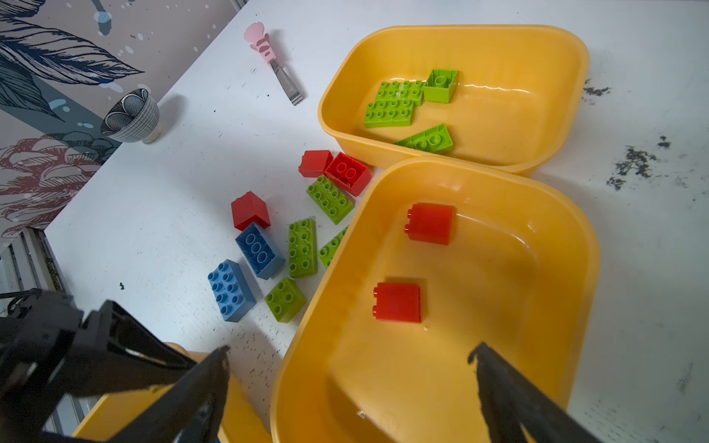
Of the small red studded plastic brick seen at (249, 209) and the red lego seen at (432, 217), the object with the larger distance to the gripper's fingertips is the small red studded plastic brick.
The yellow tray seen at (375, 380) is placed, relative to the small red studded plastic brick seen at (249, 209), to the right in this shot.
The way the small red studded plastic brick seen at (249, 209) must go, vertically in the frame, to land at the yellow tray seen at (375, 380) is down.
